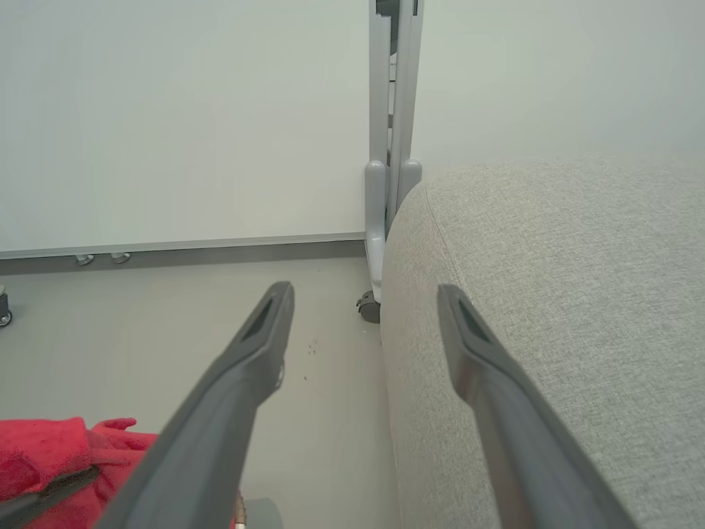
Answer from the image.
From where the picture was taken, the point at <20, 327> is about 68 cm away.
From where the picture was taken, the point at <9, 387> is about 58 cm away.
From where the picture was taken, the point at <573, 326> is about 21 cm away.
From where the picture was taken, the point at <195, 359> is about 62 cm away.
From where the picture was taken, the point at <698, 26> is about 56 cm away.
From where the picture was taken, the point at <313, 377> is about 58 cm away.
